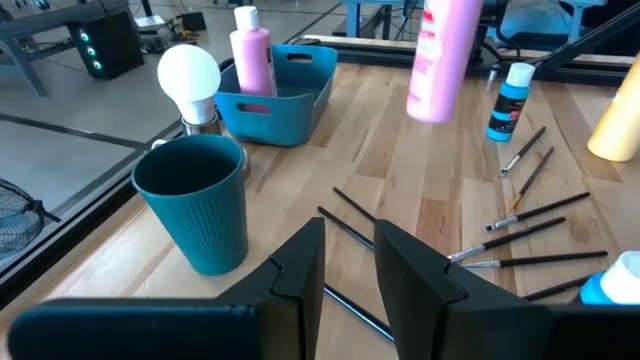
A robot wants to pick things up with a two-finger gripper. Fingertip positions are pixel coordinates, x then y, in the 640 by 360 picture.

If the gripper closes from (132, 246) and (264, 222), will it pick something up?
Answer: No

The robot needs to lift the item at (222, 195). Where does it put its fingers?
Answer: [[138, 210], [252, 174]]

